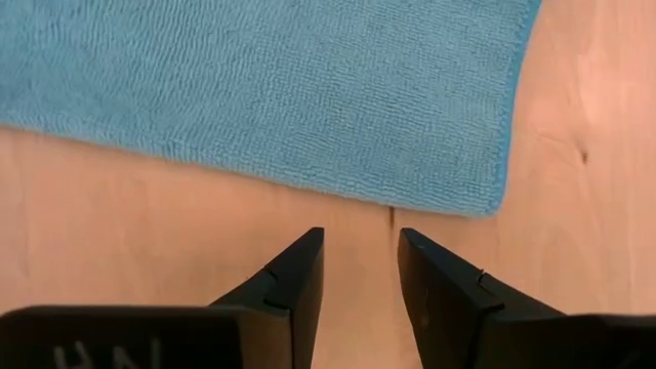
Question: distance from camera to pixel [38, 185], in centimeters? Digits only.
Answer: 12.6

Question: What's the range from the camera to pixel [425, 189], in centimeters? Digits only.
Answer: 13.9

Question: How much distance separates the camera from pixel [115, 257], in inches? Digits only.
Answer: 5.0

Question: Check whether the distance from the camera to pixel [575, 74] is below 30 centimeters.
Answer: yes

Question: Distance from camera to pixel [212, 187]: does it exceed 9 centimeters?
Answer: yes

